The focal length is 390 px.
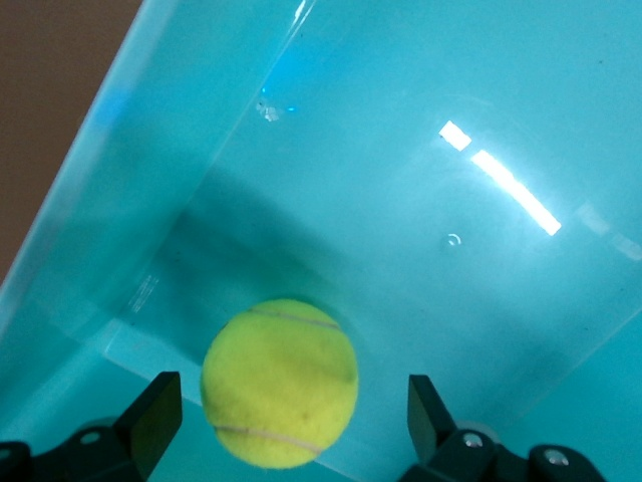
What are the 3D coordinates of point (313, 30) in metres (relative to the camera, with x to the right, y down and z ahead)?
(-0.004, -0.082, 0.150)

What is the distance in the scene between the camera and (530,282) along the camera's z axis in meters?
0.194

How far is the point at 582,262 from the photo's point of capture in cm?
19.1

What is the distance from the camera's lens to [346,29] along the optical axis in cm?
15.0

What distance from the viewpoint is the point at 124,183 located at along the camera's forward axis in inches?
3.67

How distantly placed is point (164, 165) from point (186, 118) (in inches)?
0.64

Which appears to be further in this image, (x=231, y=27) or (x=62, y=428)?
(x=62, y=428)

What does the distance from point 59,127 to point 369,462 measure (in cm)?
23.7

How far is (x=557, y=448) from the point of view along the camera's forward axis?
98 mm

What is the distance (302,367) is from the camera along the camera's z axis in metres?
0.162

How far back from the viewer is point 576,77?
16.0cm

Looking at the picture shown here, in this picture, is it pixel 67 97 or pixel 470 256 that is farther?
pixel 470 256

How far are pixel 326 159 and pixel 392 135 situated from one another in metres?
0.030

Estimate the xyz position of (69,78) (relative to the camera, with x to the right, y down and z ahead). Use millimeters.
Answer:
(-99, -64, 150)

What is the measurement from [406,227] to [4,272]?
0.610 feet

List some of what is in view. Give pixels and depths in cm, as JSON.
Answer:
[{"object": "tennis ball", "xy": [280, 383], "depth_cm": 15.7}, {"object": "blue bin", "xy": [421, 140], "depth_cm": 16.6}]

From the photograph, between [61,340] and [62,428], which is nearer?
[61,340]

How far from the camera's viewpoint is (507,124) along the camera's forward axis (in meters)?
0.165
